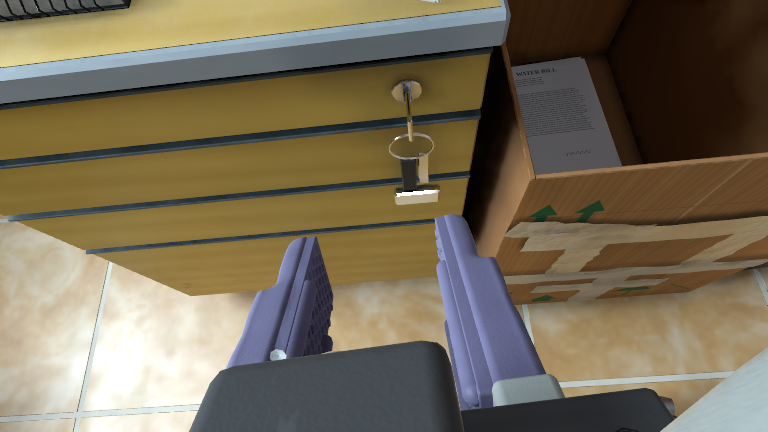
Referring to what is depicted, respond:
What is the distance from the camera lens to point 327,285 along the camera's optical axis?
0.16 metres

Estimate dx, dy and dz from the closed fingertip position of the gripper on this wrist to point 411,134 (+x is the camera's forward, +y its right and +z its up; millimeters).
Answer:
(126, 19, 70)

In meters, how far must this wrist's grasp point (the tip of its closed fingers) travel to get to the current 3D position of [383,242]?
0.42

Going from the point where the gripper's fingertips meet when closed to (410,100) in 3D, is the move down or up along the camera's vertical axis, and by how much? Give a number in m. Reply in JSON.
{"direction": "up", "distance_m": 0.094}

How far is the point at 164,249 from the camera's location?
1.822 ft

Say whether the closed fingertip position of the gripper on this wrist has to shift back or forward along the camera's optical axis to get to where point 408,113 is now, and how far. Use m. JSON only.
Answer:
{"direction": "forward", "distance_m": 0.115}

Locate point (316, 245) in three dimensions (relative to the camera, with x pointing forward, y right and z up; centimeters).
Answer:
(14.9, -2.4, -1.0)

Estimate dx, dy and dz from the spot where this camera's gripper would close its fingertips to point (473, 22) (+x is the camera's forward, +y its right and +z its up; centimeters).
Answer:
(7.7, 5.0, 12.2)

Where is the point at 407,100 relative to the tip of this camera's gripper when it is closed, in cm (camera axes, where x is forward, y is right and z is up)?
(11.9, 1.6, 9.1)

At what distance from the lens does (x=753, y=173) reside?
0.34 meters

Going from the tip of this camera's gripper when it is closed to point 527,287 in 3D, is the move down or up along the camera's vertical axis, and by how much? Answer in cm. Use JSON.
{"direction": "down", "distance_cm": 9.5}

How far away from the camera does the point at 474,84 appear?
0.969ft

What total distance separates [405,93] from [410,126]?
2.3 cm

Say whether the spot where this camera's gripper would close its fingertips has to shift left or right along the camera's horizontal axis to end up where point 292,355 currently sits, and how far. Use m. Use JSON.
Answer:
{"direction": "left", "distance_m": 0.021}

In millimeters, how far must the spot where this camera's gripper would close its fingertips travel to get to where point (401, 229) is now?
381

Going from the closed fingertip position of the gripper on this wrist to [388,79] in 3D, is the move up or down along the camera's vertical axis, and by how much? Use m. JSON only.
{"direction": "up", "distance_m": 0.107}

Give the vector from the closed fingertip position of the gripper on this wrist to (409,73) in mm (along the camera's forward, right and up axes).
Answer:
(124, 18, 110)

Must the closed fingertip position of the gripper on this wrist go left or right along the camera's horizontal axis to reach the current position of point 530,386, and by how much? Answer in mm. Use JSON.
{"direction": "right", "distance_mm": 28}

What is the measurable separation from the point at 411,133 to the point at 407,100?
0.070 feet
